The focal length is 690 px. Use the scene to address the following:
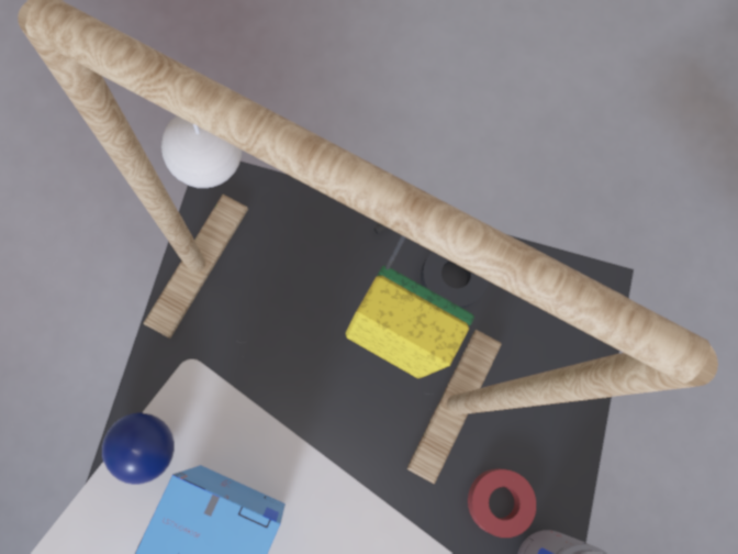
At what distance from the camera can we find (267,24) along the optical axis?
1631mm

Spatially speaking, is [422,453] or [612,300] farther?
[422,453]

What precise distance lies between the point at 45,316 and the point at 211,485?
1.029 m

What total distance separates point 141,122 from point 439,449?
3.799ft

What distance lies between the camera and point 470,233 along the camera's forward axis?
0.905 feet

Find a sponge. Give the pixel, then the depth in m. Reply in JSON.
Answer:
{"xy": [409, 324], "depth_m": 0.372}

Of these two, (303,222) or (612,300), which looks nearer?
(612,300)

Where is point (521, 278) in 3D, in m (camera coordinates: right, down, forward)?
(0.060, 0.001, 0.276)

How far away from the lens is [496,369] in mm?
735

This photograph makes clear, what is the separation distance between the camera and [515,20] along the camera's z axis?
169.5 cm

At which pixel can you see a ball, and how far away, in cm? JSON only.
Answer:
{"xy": [137, 449], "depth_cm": 62.0}

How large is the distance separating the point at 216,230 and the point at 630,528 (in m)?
1.162

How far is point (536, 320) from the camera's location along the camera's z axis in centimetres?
75.1

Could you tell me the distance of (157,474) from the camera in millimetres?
637

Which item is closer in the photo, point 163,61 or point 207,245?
point 163,61

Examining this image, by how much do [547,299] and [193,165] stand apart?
0.176 metres

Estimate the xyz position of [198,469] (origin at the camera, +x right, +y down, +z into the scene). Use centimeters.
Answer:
(-15.8, 17.9, 63.4)

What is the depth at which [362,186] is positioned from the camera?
0.277 meters

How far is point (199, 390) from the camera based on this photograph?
2.298 ft
